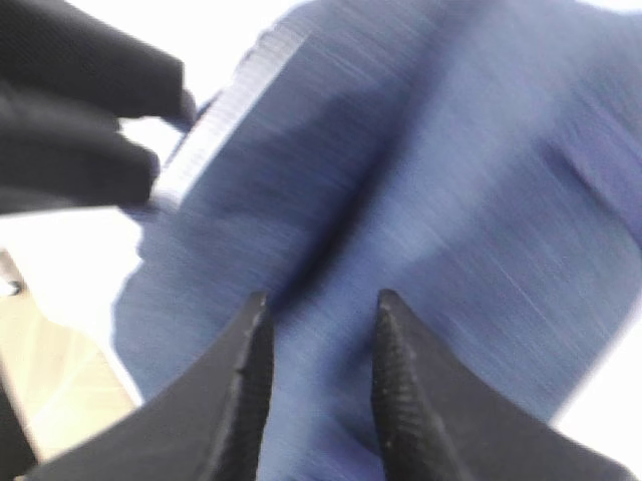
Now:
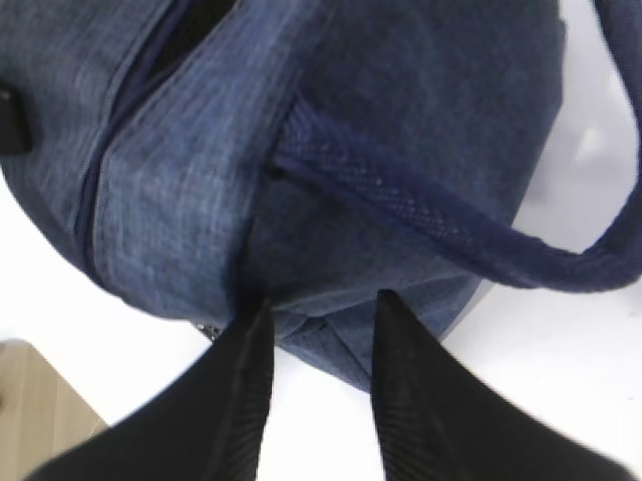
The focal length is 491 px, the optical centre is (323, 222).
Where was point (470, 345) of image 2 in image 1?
out of view
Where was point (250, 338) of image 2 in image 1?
on the gripper
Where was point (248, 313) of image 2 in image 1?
on the gripper
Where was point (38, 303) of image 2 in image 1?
[61, 298]
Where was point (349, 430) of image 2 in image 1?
out of view
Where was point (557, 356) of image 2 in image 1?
out of view
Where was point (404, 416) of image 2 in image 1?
on the gripper
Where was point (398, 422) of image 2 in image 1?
on the gripper
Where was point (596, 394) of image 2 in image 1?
out of view
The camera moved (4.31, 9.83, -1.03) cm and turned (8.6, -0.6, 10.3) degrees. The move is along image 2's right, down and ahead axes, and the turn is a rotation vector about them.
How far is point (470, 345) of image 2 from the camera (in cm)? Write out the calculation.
In image 1: out of view, so can't triangulate
Estimated depth ≈ 24.4 cm
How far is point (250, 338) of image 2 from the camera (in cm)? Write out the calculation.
In image 1: it moves with the camera, so can't triangulate
Estimated depth ≈ 9.3 cm
